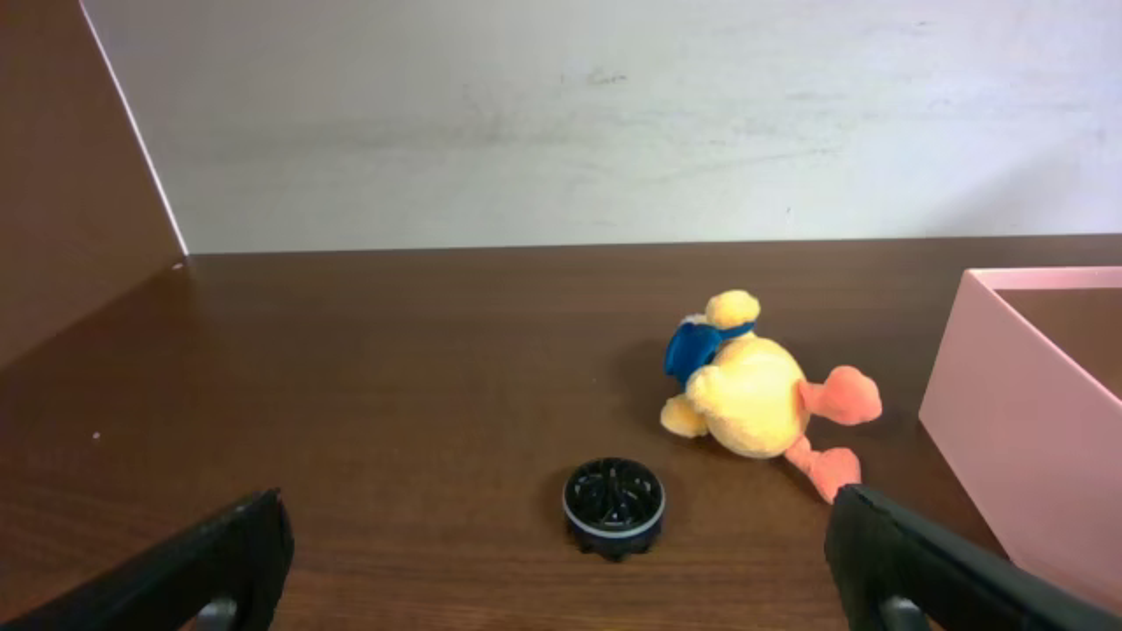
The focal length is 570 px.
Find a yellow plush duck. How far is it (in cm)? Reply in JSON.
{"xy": [749, 400], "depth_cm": 30.5}
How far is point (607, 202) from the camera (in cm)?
60.2
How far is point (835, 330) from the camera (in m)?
0.448
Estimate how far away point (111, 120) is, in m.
0.586
